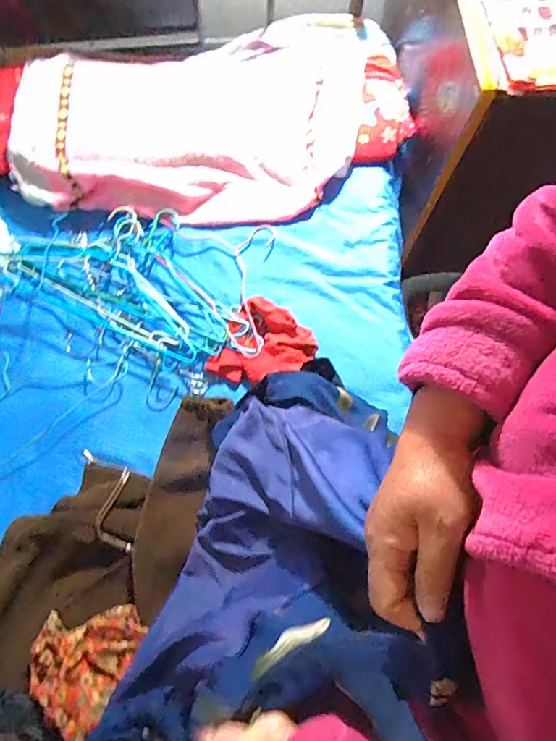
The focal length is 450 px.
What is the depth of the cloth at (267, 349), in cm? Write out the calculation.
Opposite edges: (274, 303), (229, 383)
True span ≈ 16.4 cm
Apparent span = sqrt((274 - 229)^2 + (383 - 303)^2) = 92 px
Distance = focal length * true span / apparent span = 450 * 16.4 / 92 = 80.2 cm
